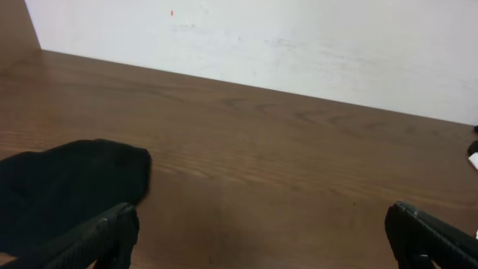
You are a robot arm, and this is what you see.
The remaining forward travel before the fingers are even with the fabric @ (64, 182) is 232 mm.
The side-to-side move that centers the gripper on the fabric @ (64, 182) is 289 mm to the left.
